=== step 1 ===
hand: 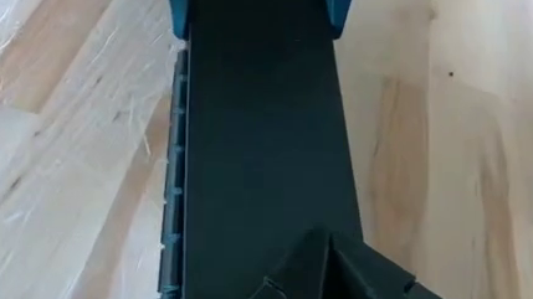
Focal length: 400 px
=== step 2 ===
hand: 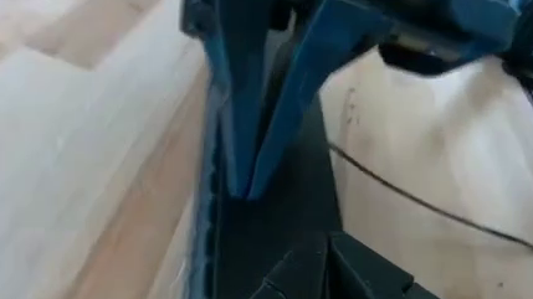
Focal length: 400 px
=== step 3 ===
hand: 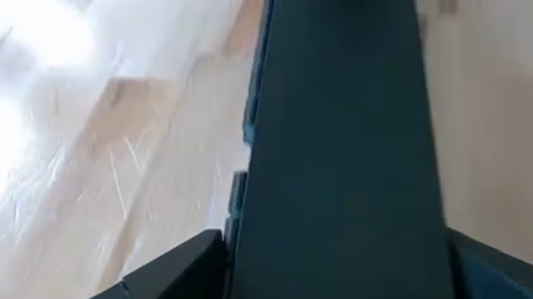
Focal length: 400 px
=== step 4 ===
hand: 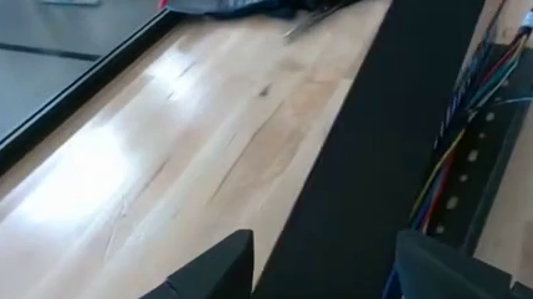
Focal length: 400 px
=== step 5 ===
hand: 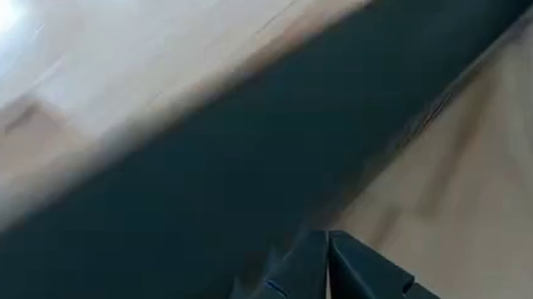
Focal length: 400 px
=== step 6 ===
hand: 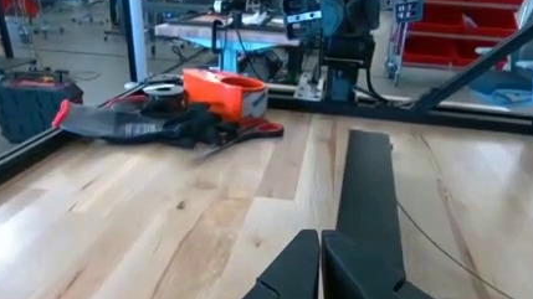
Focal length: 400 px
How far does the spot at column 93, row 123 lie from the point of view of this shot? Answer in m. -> 0.587 meters
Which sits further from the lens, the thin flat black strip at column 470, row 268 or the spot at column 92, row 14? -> The spot at column 92, row 14
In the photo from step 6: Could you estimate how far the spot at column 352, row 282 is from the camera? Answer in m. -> 0.075 meters
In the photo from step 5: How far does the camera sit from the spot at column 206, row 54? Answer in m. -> 0.222 meters
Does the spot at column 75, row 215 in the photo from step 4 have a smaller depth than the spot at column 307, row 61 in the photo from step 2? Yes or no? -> No
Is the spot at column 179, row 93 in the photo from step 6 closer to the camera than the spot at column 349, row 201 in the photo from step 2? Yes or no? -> No
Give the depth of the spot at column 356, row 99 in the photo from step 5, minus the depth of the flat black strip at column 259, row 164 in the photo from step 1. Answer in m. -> 0.107 meters
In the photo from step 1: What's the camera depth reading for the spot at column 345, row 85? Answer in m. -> 0.207 meters
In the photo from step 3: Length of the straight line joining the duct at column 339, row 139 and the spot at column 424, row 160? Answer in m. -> 0.022 meters
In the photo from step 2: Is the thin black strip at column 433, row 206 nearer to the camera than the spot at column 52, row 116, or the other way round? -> The spot at column 52, row 116
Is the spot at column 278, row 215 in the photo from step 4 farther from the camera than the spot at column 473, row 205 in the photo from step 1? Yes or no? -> Yes
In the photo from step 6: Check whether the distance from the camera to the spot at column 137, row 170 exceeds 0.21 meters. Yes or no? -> Yes
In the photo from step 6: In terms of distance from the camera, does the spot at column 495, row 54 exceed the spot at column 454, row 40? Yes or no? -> No
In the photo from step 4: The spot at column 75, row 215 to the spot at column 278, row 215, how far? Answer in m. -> 0.180 meters
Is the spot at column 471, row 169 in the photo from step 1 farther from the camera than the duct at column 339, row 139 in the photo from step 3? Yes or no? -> Yes
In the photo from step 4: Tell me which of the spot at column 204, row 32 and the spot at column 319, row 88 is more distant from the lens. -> The spot at column 204, row 32
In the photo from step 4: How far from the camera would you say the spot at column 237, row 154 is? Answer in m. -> 0.365 meters
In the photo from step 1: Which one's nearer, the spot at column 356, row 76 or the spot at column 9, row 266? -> The spot at column 9, row 266
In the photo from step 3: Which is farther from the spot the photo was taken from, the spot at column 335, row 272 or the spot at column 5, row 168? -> The spot at column 5, row 168
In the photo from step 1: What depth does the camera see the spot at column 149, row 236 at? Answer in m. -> 0.153 meters
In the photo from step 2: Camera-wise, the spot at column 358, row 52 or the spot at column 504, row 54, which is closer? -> The spot at column 358, row 52
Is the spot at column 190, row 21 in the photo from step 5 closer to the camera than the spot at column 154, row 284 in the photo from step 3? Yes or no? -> No
